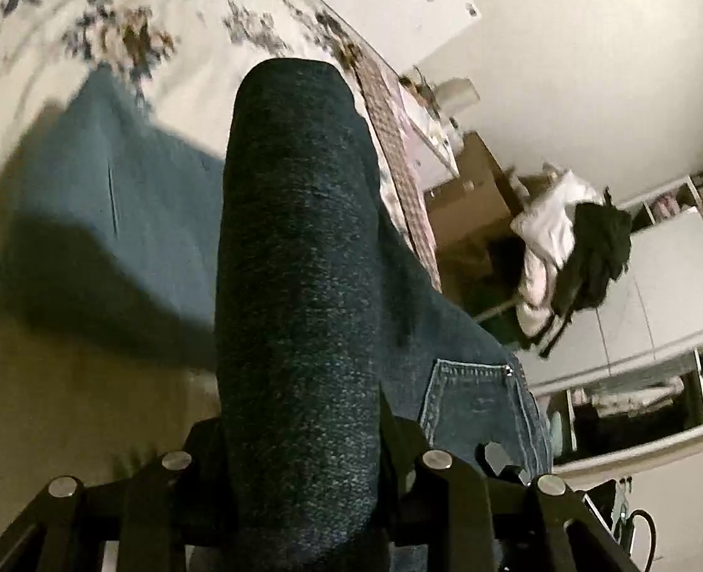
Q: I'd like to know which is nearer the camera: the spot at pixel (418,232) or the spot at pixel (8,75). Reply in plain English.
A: The spot at pixel (8,75) is the nearer one.
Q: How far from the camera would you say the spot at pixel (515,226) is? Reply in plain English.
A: That's 6 feet.
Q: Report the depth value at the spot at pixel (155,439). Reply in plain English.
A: The camera is 1 foot from the spot at pixel (155,439).
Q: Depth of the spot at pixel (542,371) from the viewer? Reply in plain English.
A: 8 feet, roughly.
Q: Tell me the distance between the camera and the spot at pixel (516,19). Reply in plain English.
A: Roughly 4 feet.
